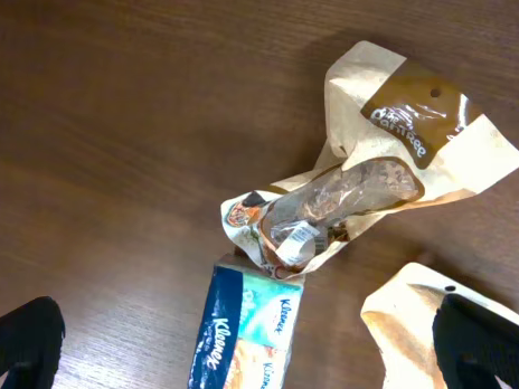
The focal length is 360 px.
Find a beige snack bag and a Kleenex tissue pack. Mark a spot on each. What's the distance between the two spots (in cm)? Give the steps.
Beige snack bag: at (381, 164), depth: about 26.6 cm
Kleenex tissue pack: at (248, 333), depth: about 28.5 cm
Gap across the image: about 16.4 cm
Depth gap = 28.5 - 26.6 = 1.9 cm
Distance = sqrt(gap across the image^2 + depth gap^2) = sqrt(16.4^2 + 1.9^2) = 16.5 cm
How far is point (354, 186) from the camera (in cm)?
27.1
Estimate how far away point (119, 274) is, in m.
0.368
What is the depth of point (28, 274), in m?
0.388
